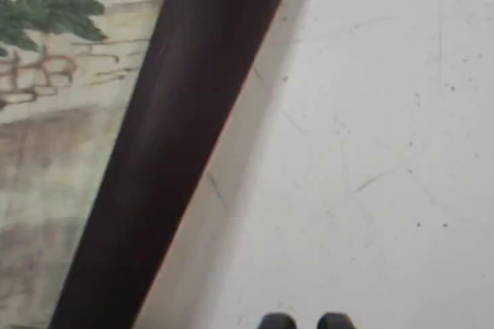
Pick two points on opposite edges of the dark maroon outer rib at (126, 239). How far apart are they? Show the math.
Real size ≈ 2.1 cm
Endpoints: (87, 222), (164, 256)
Size in the image = √((164 - 87)² + (256 - 222)²) = 84 px
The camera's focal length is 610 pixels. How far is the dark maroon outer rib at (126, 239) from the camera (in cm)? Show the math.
Distance from the camera = focal length · real size / size in the image = 610 · 2.1 / 84 = 15.2 cm
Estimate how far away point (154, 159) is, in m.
0.149
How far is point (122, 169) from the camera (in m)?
0.151
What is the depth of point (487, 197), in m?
0.138
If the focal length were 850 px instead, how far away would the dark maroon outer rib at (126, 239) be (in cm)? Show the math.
Distance from the camera = focal length · real size / size in the image = 850 · 2.1 / 84 = 21.2 cm
